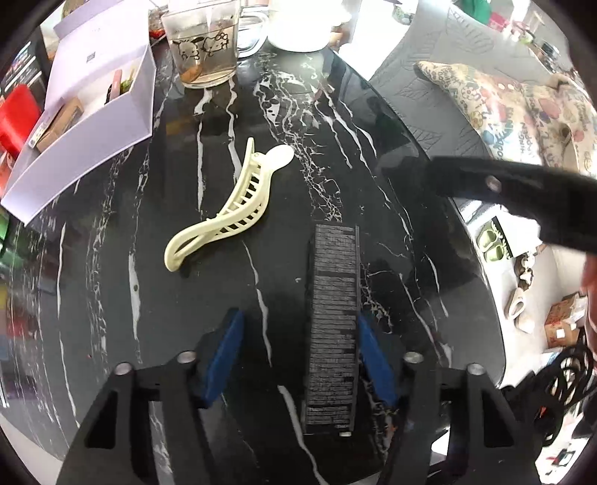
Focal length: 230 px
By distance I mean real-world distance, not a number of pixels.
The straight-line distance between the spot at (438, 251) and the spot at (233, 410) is 18cm.
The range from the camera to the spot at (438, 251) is 15cm.
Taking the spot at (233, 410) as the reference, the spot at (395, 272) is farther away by 4cm.
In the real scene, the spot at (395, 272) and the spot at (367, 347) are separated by 7cm, point to point.
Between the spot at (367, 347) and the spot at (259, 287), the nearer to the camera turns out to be the spot at (367, 347).
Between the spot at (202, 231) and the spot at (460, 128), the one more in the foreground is the spot at (202, 231).
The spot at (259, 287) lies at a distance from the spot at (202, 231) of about 5cm.
